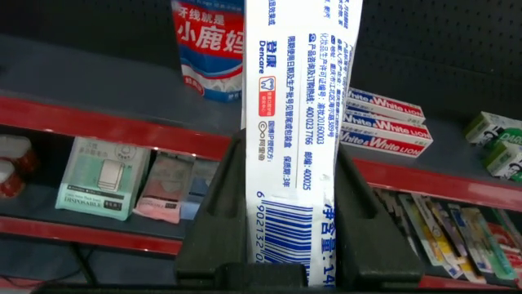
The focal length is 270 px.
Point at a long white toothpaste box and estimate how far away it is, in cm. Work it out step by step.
Pixel: (372, 131)
Edge pixels: (383, 151), (389, 119)
Size in pixels = sqrt((389 - 383)^2 + (151 - 119)^2) = 33 px
Physical size ≈ 5.1 cm
Distance from the camera = focal length * physical size / size in pixels = 270 * 5.1 / 33 = 41.7 cm
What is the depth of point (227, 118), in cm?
41.3
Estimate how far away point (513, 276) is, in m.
0.778
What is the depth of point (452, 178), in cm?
42.4
